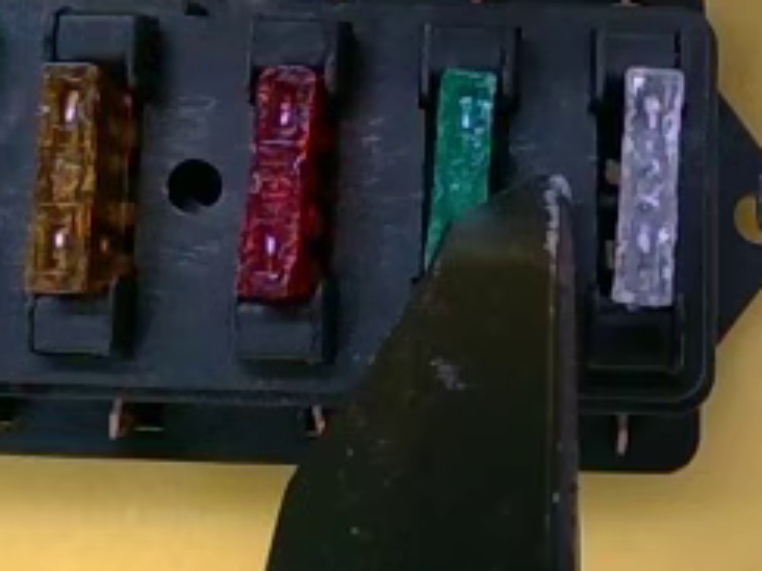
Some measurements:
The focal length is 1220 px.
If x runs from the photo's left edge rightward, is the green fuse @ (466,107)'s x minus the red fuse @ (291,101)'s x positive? Yes.
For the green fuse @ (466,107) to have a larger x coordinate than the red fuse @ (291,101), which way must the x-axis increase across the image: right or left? Right.
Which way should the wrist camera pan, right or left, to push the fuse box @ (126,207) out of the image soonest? Right.
